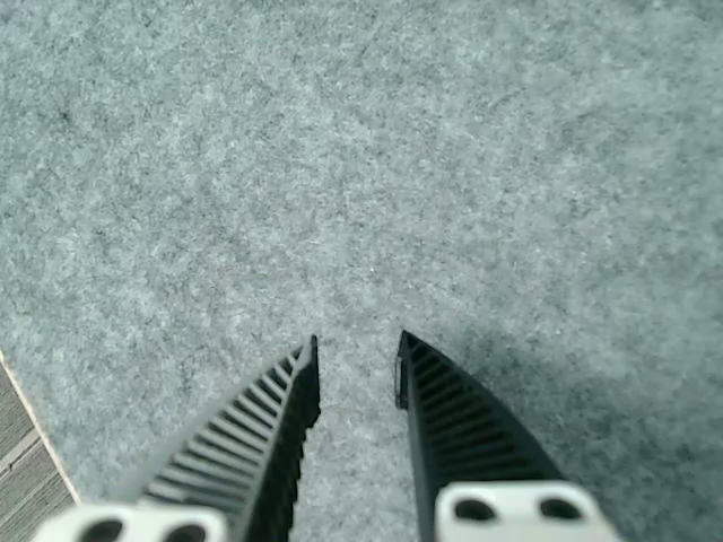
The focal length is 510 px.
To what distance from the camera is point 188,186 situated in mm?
180

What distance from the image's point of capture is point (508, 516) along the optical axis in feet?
0.23

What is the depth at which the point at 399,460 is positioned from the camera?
0.14 metres

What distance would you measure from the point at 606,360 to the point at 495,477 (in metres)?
0.07

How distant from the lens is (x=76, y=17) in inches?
8.24

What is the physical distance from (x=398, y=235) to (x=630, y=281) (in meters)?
0.07

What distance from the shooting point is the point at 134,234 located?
0.18 meters

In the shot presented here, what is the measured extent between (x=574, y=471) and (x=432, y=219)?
7.9 cm

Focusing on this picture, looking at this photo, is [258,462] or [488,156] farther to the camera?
[488,156]

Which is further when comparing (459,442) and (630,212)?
(630,212)

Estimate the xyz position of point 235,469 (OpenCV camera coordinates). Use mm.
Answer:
(-21, 32, 85)

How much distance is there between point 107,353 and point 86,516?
0.12 m

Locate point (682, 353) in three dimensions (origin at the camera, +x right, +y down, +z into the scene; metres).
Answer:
(0.083, 0.021, 0.132)

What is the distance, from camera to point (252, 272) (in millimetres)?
168

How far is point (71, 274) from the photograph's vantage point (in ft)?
0.61

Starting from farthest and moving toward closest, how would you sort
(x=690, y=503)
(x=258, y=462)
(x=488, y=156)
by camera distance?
1. (x=488, y=156)
2. (x=690, y=503)
3. (x=258, y=462)

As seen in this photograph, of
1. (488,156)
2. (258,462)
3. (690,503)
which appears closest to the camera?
(258,462)

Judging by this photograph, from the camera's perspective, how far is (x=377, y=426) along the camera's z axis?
0.15 meters

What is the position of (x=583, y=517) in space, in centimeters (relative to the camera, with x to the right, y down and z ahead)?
(3.1, 3.4, 7.0)

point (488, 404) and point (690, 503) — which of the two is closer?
point (488, 404)

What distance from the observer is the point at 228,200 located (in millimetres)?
175

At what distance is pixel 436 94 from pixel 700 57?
75 mm

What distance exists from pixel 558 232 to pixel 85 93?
0.599ft
